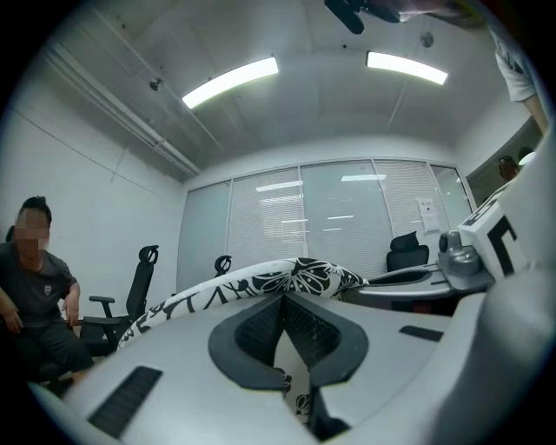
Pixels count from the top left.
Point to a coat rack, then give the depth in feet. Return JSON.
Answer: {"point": null, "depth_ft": null}
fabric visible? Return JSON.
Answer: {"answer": true}
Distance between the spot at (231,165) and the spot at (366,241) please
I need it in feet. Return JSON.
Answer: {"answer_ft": 7.6}
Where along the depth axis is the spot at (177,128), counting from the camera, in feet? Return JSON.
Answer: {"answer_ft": 5.8}
